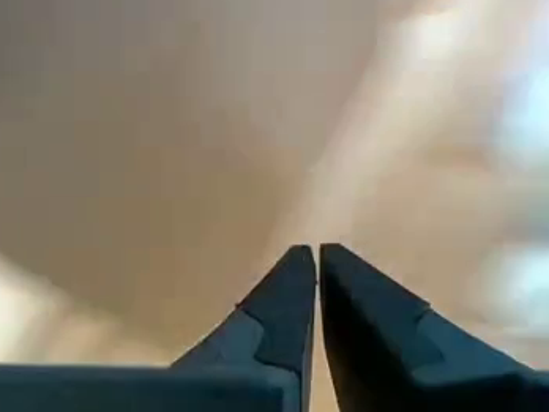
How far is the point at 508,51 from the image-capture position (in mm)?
342

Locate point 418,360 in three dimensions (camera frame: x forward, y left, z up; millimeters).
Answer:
(61, -17, -18)

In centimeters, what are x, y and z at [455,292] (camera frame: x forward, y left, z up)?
(27.0, -9.3, -4.5)

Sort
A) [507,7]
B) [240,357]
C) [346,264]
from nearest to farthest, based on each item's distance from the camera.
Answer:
[240,357], [346,264], [507,7]

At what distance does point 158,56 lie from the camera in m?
0.33

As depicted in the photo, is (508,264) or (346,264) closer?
(346,264)

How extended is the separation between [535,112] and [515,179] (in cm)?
5.0

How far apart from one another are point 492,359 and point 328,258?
0.132 ft

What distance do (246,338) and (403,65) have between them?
0.33m

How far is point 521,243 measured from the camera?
275 mm

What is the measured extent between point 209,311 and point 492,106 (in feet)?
0.71

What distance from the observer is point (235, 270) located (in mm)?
304

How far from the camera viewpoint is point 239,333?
67mm

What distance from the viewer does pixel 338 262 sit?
0.09 m

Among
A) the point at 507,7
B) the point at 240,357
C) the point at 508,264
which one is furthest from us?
the point at 507,7

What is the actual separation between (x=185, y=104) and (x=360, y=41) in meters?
0.14

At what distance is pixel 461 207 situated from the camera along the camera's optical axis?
0.29m

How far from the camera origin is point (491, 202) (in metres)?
0.29

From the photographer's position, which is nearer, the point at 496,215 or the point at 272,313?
the point at 272,313

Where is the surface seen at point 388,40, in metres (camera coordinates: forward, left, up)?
(0.372, -0.083, 0.122)

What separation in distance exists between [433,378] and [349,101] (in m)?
0.31

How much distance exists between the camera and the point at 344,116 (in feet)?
1.14

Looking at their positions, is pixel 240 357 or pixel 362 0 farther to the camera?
pixel 362 0
